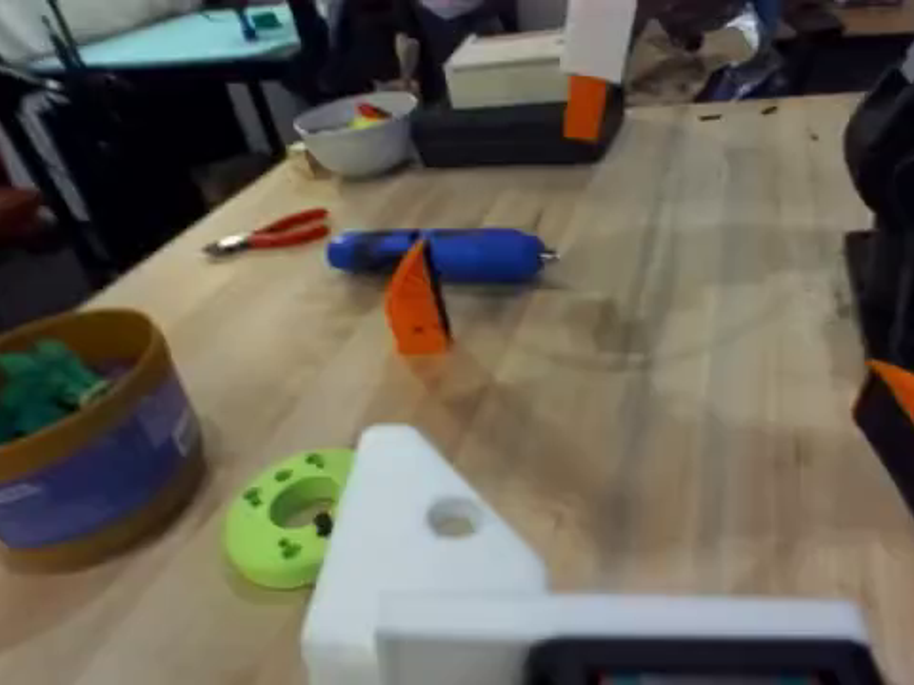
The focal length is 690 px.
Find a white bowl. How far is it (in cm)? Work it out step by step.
Position in the image: (357, 153)
Endpoints: (307, 146), (408, 127)
Apparent span = sqrt((408 - 307)^2 + (146 - 127)^2) = 103 px
Real span ≈ 12.0 cm
Depth = focal length * real span / apparent span = 690 * 12.0 / 103 = 80.4 cm
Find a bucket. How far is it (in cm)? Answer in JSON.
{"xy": [69, 491], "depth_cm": 36.0}
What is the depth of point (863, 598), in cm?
31.6
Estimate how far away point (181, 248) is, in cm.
76.6
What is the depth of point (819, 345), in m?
0.47
